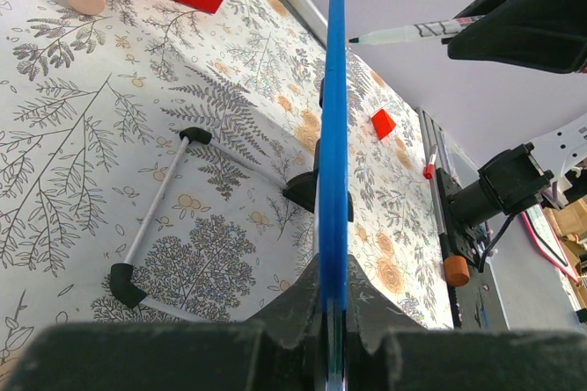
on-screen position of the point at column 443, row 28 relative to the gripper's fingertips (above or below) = Above.
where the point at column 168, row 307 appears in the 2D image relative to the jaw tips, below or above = Below.
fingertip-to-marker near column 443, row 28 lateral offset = 0.067 m right.
